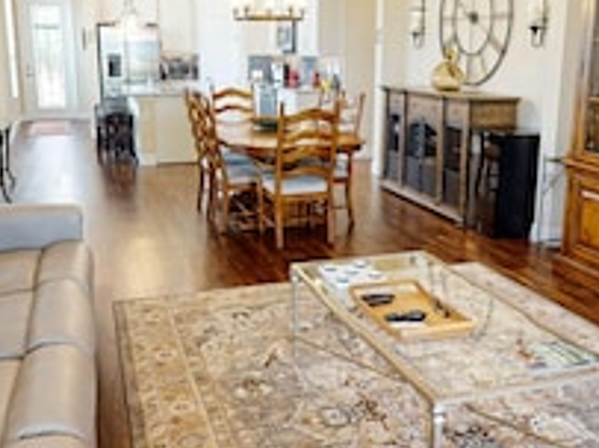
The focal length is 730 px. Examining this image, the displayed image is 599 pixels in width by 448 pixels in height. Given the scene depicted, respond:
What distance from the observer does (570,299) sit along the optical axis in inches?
153

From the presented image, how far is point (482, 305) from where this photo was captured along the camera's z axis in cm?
274

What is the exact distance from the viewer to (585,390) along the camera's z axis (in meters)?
2.84

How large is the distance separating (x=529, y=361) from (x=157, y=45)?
958cm

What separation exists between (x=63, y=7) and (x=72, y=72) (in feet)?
3.37

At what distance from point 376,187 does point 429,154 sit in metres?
0.99

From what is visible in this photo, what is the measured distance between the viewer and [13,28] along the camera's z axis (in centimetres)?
1088

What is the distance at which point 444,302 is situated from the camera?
108 inches

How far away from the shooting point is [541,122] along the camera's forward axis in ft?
16.8

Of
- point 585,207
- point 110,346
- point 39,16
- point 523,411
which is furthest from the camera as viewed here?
point 39,16

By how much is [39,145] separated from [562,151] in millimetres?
6800

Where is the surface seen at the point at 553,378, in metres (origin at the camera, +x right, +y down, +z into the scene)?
(0.74, 0.45, 2.13)

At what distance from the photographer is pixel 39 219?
3.28 meters

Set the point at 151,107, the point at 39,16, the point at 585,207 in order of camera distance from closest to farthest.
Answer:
1. the point at 585,207
2. the point at 151,107
3. the point at 39,16

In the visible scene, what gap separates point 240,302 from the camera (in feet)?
12.4

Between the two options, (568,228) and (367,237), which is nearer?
(568,228)

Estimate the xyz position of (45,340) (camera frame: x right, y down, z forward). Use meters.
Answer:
(-0.78, 0.35, 2.25)

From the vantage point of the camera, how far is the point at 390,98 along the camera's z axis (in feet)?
22.0

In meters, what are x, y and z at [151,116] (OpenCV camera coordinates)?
(-1.60, -1.18, 7.85)

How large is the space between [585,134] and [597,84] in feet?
0.93

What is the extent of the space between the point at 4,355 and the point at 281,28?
28.1 feet

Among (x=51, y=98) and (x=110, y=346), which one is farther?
(x=51, y=98)
